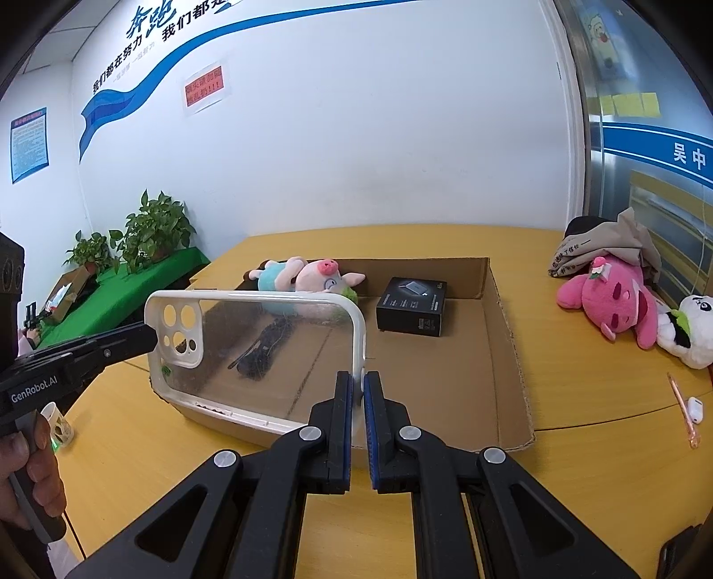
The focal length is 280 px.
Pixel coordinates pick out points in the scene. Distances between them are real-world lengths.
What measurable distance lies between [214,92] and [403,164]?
0.862m

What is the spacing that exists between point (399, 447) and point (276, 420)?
0.300 ft

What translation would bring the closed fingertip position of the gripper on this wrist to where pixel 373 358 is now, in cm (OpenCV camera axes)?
(3.0, 3.5, 26.0)

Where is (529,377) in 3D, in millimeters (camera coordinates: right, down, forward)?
(243, 95, 311)

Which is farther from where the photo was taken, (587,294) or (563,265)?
(563,265)

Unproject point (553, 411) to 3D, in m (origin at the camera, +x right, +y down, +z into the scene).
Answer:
(0.251, 0.129, 0.257)

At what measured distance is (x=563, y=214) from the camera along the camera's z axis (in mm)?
741

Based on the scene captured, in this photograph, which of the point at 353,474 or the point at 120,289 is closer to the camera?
the point at 353,474

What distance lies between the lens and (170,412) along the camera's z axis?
342mm

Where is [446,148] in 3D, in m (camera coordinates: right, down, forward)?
(0.312, -0.525, 0.755)

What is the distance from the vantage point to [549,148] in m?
0.632

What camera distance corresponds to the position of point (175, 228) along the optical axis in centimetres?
104.8

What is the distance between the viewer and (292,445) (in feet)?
0.238

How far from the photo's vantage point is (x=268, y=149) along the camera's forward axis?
0.893 meters

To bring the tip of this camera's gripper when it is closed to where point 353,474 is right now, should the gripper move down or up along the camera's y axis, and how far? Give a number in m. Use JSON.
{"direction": "down", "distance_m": 0.138}

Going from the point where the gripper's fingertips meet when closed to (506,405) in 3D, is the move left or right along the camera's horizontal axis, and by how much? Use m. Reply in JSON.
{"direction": "right", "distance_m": 0.165}

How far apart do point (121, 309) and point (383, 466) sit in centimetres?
120.3

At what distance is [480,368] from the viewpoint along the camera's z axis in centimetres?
33.9

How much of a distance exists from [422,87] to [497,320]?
2.615 feet

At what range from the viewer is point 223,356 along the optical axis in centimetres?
15.3

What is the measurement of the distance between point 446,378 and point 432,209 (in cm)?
72.3

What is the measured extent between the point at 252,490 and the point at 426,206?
3.174 ft

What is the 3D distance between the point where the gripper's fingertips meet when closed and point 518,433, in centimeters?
18.3

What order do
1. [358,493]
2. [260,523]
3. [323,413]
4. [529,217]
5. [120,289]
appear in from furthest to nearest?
[120,289], [529,217], [358,493], [323,413], [260,523]

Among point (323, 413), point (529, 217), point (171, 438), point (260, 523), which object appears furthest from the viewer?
point (529, 217)

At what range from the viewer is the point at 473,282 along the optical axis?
1.497ft

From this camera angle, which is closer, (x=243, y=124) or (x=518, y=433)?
(x=518, y=433)
